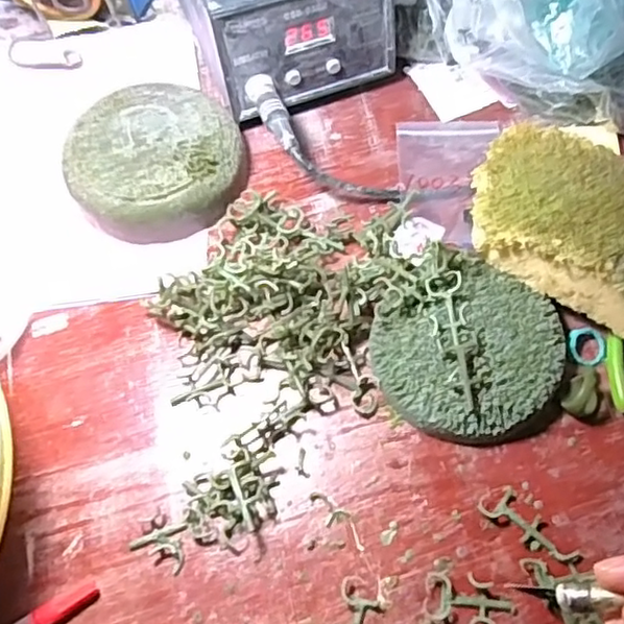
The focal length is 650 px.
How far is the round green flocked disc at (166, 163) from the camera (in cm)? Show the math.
Edges: (61, 163), (249, 163)
Actual size ≈ 11.6 cm
Size in pixels = 249 - 61 = 188 px
Distance from the camera = focal length × actual size / size in pixels = 650 × 11.6 / 188 = 40.1 cm
